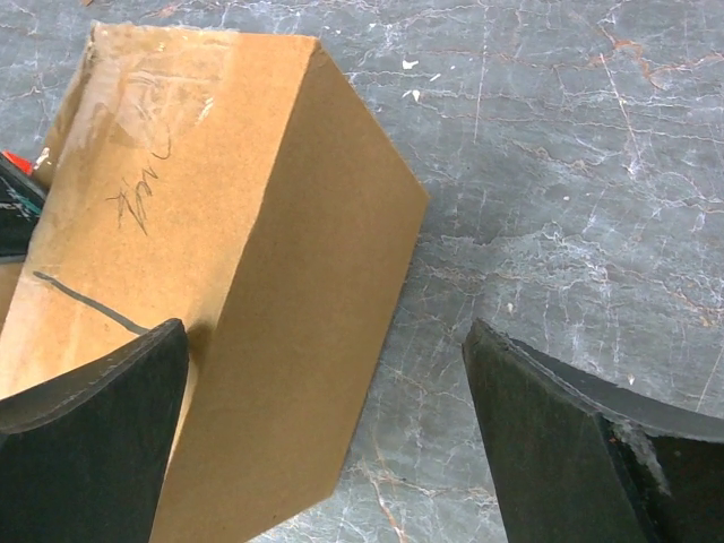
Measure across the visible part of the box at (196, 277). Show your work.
Real size ≈ 18.8 cm
Edge pixels: (39, 225), (382, 339)
Size in pixels = √((382 − 39)² + (339 − 225)²) = 361 px
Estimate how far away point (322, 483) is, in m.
0.280
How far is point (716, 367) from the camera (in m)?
0.254
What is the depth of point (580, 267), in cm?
28.4
